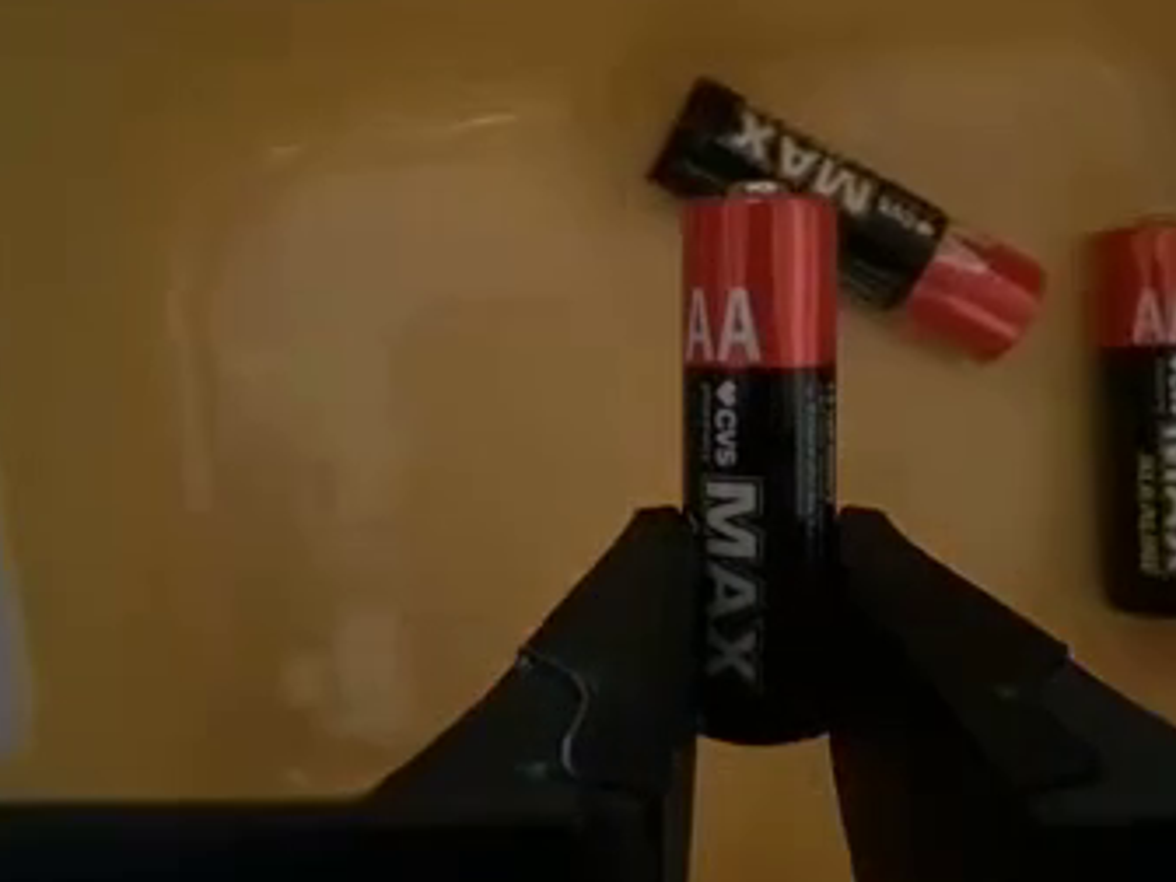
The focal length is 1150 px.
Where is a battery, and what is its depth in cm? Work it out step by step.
Position in the image: (761, 232)
Edge pixels: (759, 187), (759, 743)
Size in the image = 743 − 187 = 556 px
Actual size ≈ 4.5 cm
Depth = focal length × actual size ÷ size in the image = 1150 × 4.5 ÷ 556 = 9.3 cm
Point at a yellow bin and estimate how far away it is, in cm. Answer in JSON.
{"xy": [225, 85], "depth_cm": 12.9}
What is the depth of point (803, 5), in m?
0.13
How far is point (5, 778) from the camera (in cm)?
9.9
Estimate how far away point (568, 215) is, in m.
0.15
